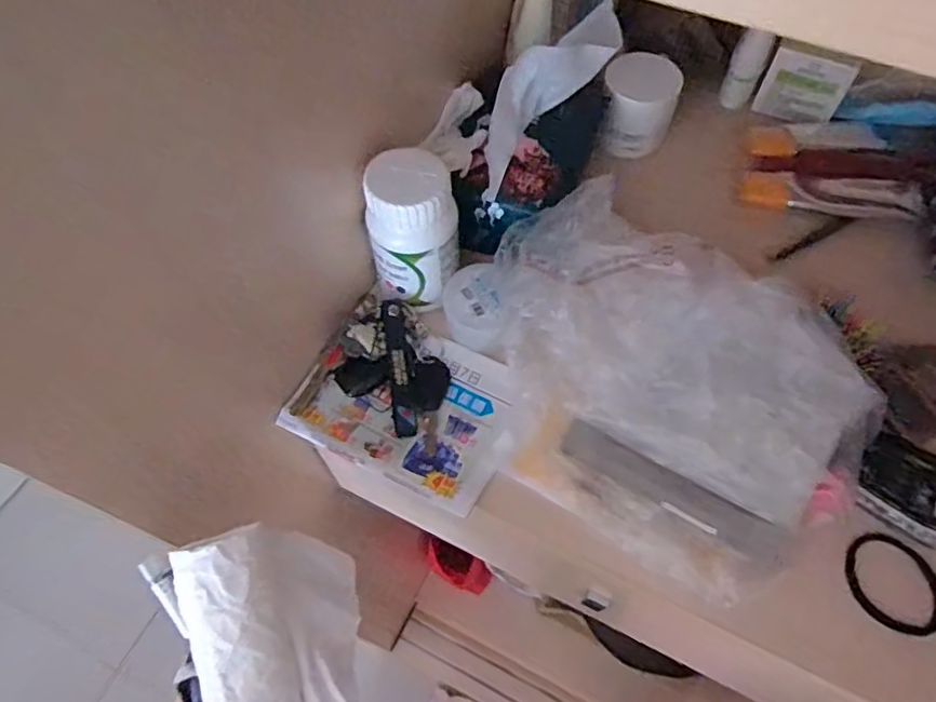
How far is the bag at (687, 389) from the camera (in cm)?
35.2
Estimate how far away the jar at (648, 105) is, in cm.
48.6
